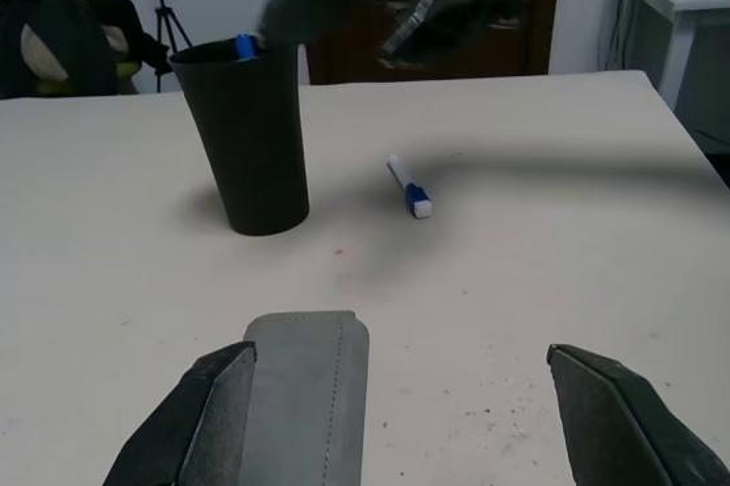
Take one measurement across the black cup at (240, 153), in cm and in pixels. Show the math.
Physical span ≈ 13.7 cm
Opposite edges: (233, 38), (246, 234)
Apparent span = sqrt((246 - 233)^2 + (234 - 38)^2) = 196 px
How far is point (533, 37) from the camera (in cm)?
176.8
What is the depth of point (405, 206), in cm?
38.4
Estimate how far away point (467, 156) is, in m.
0.450
